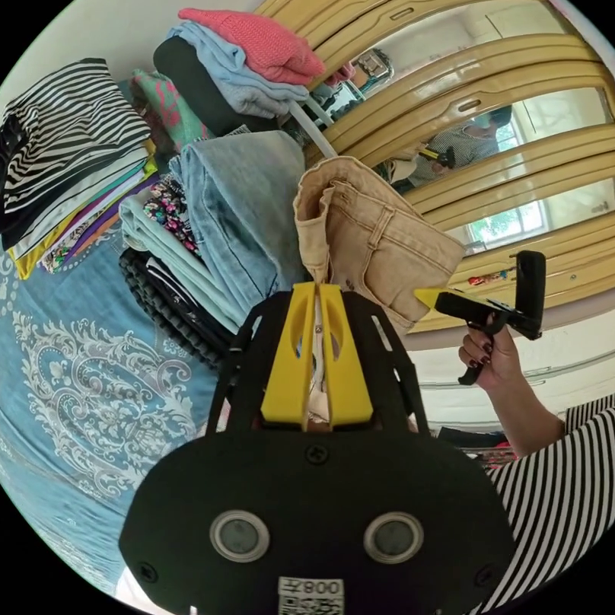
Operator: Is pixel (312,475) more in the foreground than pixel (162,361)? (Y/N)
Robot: Y
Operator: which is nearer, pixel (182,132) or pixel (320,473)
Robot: Pixel (320,473)
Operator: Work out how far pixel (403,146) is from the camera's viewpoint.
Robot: 67.2 centimeters
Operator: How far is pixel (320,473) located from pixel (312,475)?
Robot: 0.2 centimeters
